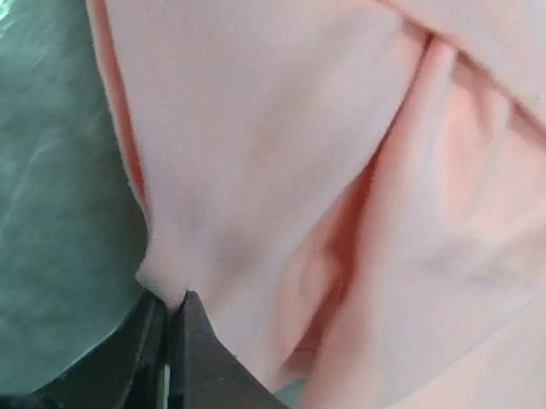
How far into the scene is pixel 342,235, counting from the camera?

Approx. 25.6 cm

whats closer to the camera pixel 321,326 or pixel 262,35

Pixel 262,35

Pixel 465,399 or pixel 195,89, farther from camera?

Pixel 465,399

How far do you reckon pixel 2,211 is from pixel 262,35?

Approx. 11.3 cm

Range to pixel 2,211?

Approx. 18.2 cm

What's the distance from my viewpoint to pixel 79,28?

Approx. 18.2 cm

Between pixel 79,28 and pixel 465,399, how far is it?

Approx. 27.3 cm

